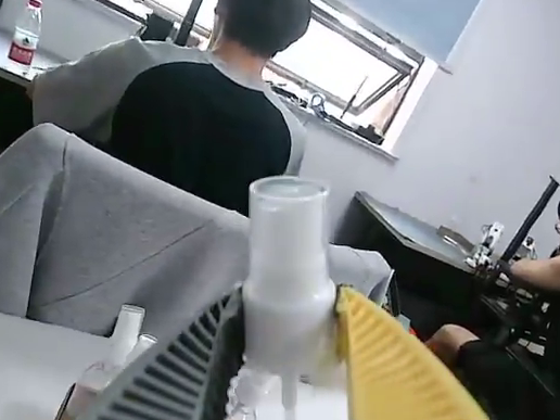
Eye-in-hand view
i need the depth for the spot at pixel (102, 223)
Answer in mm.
558 millimeters
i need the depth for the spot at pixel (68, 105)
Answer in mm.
835 millimeters
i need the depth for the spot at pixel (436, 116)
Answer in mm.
2620 millimeters
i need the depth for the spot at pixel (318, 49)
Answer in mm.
2396 millimeters
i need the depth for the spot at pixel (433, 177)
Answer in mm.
2739 millimeters
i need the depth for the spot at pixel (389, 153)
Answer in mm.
2620 millimeters
